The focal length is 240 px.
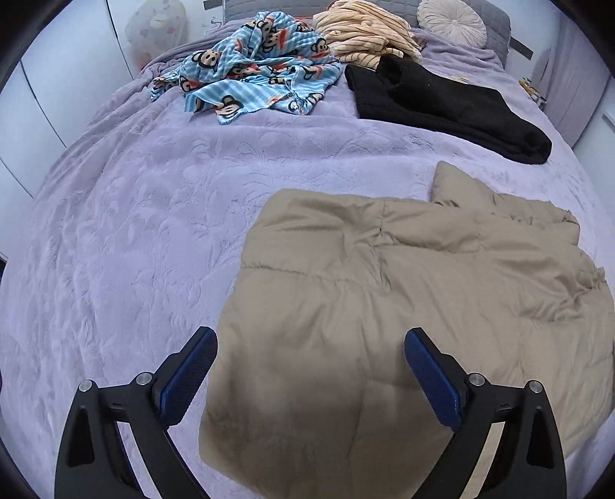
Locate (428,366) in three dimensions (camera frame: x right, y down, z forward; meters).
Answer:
(0.051, 0.045, 0.085)

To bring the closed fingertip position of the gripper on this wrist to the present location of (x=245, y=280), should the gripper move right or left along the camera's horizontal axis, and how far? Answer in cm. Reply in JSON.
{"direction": "left", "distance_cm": 4.7}

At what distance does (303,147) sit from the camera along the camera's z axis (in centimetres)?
29.0

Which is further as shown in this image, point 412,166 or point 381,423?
point 412,166

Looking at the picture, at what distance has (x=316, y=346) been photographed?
0.478 ft

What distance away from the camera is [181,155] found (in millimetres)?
296

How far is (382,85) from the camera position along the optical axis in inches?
13.48

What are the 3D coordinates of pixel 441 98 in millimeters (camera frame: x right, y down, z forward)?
(242, -300, 306)

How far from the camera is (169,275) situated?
0.726 feet

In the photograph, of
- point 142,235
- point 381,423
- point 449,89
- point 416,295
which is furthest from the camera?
point 449,89

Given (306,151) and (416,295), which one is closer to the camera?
(416,295)

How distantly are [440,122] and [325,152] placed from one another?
0.23 meters

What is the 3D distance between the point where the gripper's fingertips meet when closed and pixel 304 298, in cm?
3.2

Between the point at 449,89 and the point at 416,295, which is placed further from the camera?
the point at 449,89

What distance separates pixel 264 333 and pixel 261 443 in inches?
3.17

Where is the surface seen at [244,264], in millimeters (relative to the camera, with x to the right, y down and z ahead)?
(-50, 2, 180)

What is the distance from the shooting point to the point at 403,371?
0.415 feet

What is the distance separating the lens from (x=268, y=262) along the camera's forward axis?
17.5 centimetres

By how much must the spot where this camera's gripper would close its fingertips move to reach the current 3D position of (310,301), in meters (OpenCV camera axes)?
(0.001, -0.008, 0.028)

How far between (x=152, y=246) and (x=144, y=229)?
0.04 m

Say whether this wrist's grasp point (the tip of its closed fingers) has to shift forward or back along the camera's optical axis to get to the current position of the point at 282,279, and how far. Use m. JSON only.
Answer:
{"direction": "forward", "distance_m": 0.039}

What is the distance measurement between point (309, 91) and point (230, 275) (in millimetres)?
356

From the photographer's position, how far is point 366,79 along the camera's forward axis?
0.34 m

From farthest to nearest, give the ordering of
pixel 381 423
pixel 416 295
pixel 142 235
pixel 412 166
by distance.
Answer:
pixel 412 166 → pixel 142 235 → pixel 416 295 → pixel 381 423

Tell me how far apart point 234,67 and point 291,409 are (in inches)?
22.65

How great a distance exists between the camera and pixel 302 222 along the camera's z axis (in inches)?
7.61

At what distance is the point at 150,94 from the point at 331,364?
796 mm
